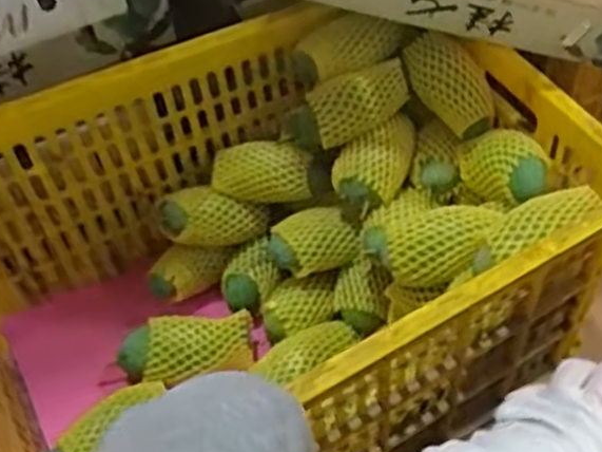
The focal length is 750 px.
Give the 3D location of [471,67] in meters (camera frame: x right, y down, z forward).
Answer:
(0.184, -0.171, 0.782)

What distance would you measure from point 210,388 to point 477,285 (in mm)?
237

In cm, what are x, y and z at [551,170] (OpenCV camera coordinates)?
(26.2, -5.8, 75.1)

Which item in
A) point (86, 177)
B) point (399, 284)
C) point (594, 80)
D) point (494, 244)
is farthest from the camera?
point (594, 80)

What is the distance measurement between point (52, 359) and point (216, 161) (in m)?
0.299

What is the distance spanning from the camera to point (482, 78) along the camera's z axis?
780 millimetres

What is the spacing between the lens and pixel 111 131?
32.80 inches

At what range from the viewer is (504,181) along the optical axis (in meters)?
0.735

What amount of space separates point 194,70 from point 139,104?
67 millimetres

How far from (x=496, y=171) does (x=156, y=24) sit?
0.430m

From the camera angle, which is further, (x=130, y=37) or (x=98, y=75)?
(x=130, y=37)

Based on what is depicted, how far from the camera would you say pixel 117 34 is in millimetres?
894

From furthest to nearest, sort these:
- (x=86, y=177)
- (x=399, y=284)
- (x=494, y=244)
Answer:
(x=86, y=177) → (x=399, y=284) → (x=494, y=244)

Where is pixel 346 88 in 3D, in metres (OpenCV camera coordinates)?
(0.050, -0.147, 0.797)

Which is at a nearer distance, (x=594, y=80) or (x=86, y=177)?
(x=86, y=177)

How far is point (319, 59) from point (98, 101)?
0.770 feet

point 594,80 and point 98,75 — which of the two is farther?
point 594,80

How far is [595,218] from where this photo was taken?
0.616m

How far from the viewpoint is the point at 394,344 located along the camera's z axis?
56.0 cm

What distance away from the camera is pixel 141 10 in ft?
2.866

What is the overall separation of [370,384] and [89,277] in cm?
45.6

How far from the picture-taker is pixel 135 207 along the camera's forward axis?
91.2cm

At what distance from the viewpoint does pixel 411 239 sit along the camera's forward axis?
2.381 ft
